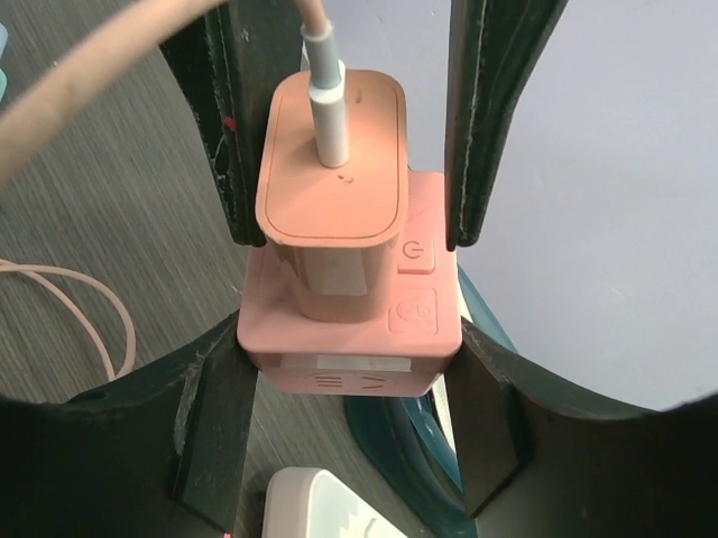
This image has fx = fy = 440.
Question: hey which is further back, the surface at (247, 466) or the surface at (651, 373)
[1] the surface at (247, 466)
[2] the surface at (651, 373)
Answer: [2] the surface at (651, 373)

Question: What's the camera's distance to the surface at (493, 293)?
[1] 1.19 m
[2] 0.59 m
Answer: [2] 0.59 m

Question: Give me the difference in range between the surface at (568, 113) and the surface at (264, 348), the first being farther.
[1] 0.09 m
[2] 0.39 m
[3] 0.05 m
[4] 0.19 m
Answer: [2] 0.39 m

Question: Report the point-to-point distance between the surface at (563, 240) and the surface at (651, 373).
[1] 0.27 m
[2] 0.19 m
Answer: [2] 0.19 m

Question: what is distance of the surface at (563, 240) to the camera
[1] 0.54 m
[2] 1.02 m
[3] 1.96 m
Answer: [1] 0.54 m

